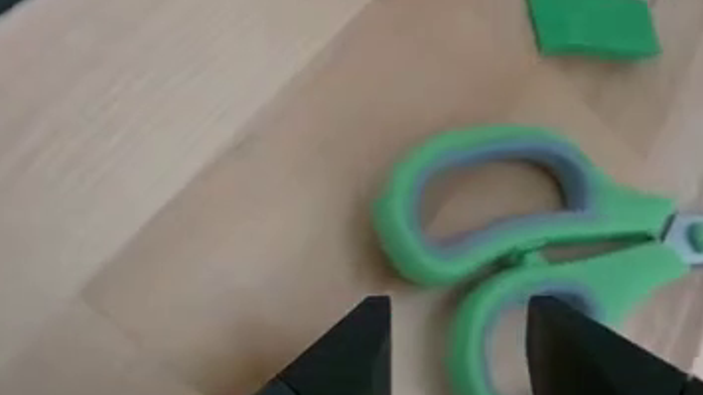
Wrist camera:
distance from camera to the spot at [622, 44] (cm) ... 19.8
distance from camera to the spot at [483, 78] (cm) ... 17.4
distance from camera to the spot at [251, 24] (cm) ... 14.6
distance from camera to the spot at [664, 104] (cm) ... 20.9
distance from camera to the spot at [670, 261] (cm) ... 18.1
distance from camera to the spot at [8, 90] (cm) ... 12.0
